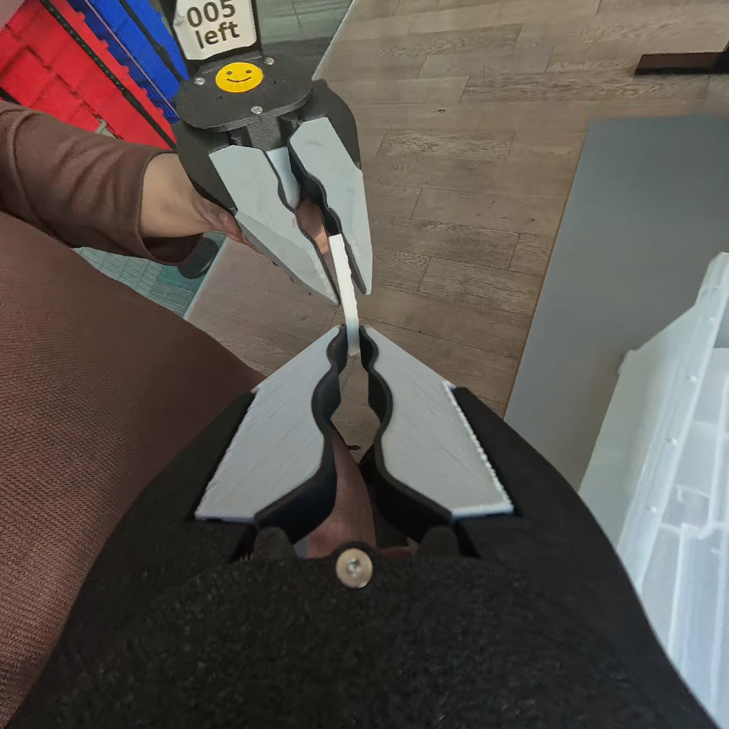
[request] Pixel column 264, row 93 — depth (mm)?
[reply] 168mm from the camera.
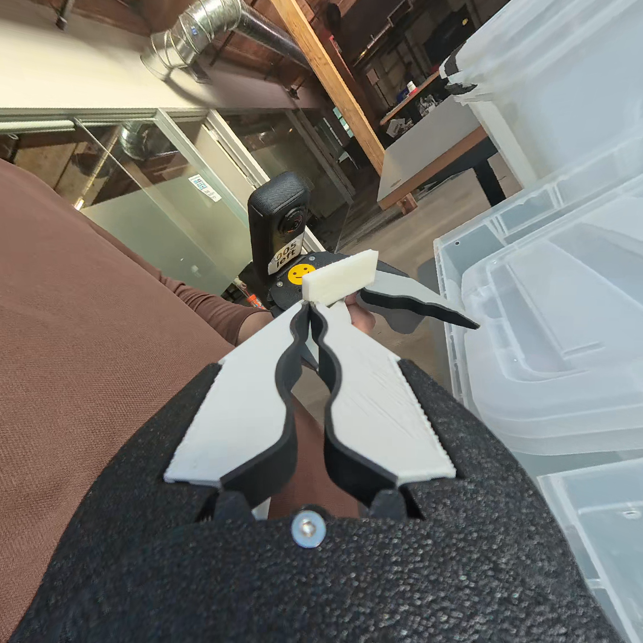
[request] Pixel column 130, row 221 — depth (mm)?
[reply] 1990mm from the camera.
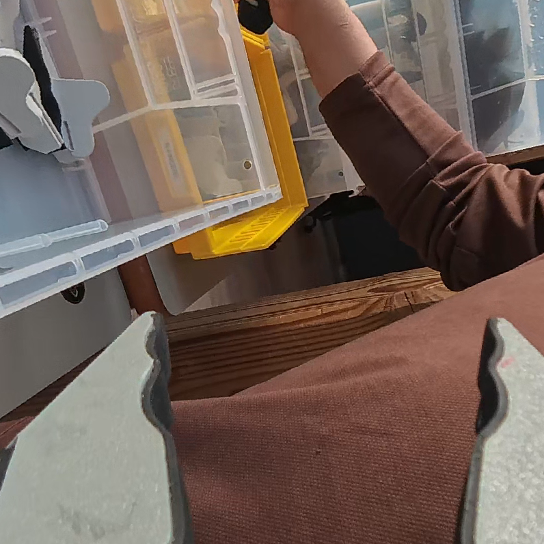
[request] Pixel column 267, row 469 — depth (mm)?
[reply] 250mm from the camera.
